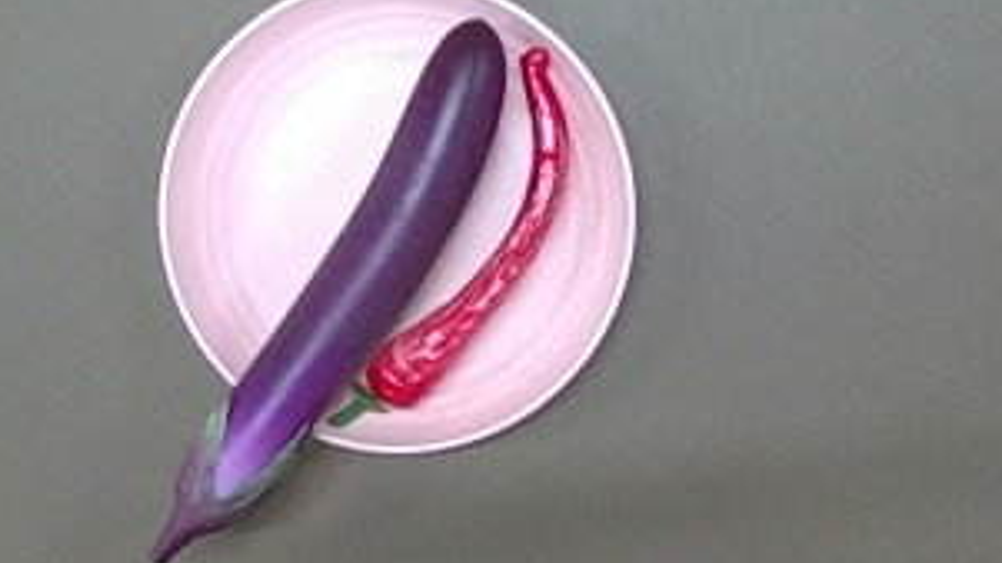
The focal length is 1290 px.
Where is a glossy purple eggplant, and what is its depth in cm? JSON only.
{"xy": [407, 214], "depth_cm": 51.2}
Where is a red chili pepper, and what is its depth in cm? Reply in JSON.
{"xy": [421, 354], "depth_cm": 53.9}
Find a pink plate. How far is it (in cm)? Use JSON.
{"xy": [287, 121], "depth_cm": 54.8}
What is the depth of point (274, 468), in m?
0.520
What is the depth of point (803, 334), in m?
0.552
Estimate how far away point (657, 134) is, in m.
0.549
